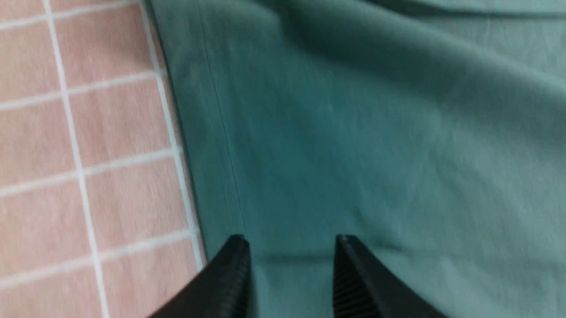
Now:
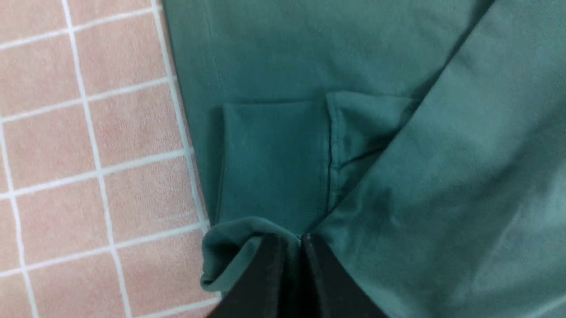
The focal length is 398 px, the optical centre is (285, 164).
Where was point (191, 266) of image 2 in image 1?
out of view
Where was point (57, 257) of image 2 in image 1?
out of view
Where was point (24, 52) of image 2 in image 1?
[31, 201]
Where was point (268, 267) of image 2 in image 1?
on the gripper
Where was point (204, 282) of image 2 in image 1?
out of view
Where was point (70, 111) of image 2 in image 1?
[84, 268]
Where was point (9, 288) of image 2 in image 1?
out of view
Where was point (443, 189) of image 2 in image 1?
out of view
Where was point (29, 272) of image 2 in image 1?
out of view
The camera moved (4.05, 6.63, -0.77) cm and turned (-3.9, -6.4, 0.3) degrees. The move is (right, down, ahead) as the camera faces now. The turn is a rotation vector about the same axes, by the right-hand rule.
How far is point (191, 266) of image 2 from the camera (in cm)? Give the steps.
In image 1: out of view, so can't triangulate
Depth ~ 20.8 cm
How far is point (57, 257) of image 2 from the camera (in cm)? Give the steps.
In image 1: out of view, so can't triangulate
Depth ~ 20.9 cm
